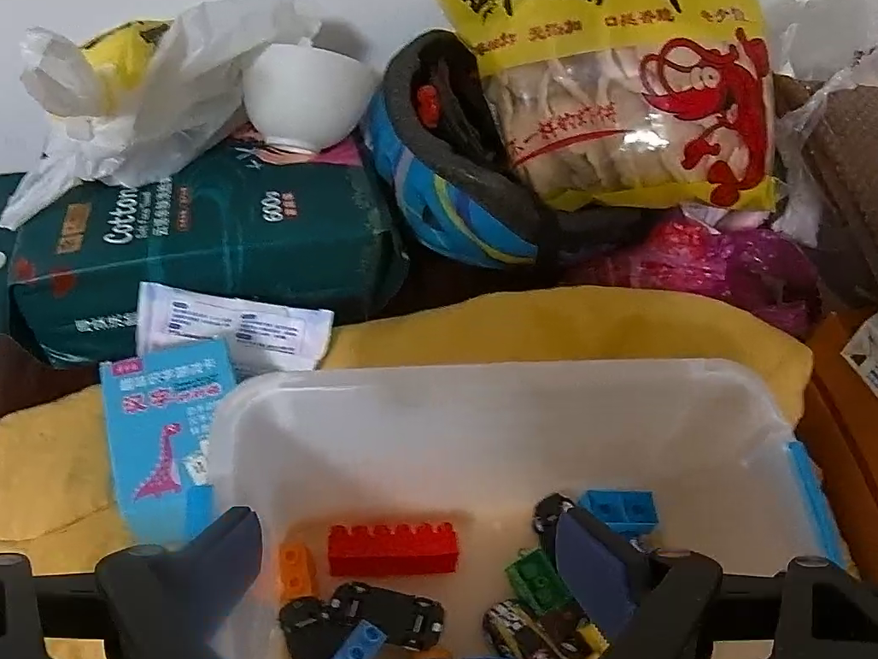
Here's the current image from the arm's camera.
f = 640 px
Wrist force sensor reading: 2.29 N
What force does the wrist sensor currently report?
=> The wrist sensor reports a force of 2.29 N.
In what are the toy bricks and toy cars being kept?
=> They are lying inside a translucent white plastic bin.
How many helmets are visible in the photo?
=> One helmet
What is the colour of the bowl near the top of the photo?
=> White
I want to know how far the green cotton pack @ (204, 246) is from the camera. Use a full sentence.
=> In this image, the depth of the green cotton pack @ (204, 246) is roughly 39.1 centimeters.
